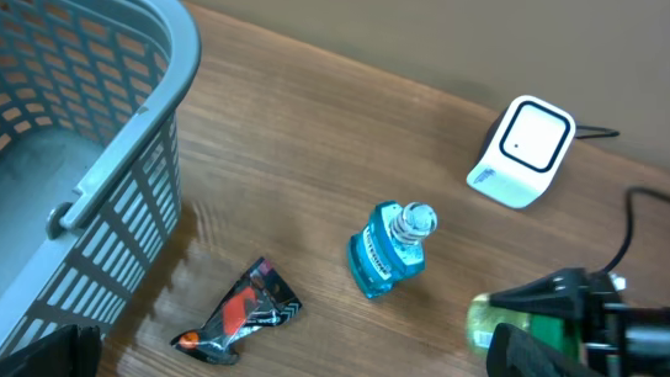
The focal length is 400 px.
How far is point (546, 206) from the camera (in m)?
0.568
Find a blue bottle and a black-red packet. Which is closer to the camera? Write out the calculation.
Blue bottle: pixel (386, 254), depth ~ 38.7 cm
Black-red packet: pixel (260, 303), depth ~ 45.7 cm
Depths: 38.7 < 45.7
Closer to the camera: blue bottle
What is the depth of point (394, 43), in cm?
60.9
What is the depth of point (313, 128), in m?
0.583
